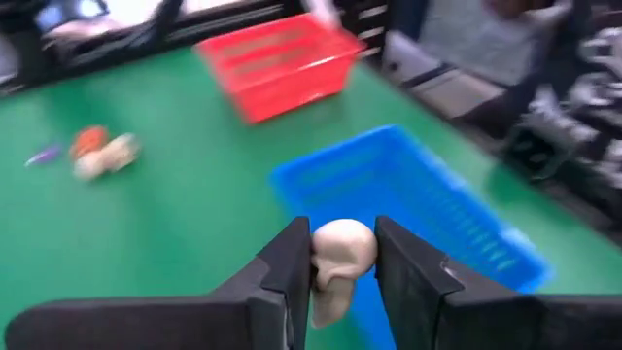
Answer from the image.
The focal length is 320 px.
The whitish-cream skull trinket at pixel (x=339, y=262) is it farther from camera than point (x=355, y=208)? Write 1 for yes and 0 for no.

0

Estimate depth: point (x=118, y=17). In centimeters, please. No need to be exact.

46

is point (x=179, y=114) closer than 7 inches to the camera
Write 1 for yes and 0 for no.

0

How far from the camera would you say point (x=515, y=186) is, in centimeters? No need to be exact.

29

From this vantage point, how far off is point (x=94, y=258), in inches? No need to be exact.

10

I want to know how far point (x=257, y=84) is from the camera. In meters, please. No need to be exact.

0.32

